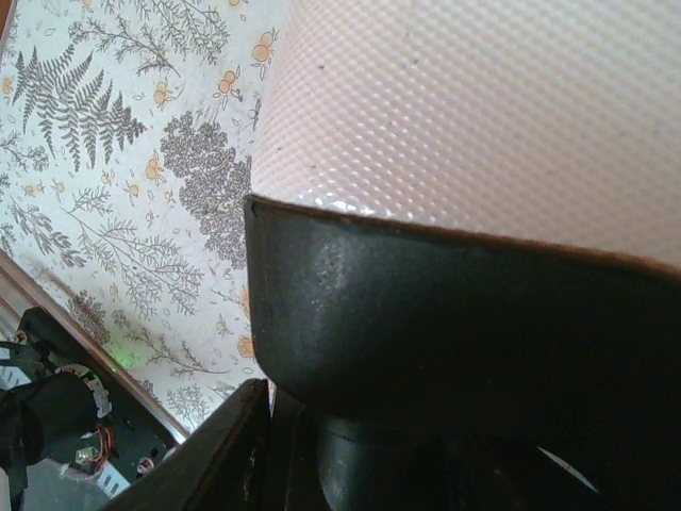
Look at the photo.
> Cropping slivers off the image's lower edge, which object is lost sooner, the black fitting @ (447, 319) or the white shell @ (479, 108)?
the black fitting
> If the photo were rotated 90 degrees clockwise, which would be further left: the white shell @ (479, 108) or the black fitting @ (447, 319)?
the black fitting
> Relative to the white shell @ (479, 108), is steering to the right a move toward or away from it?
toward
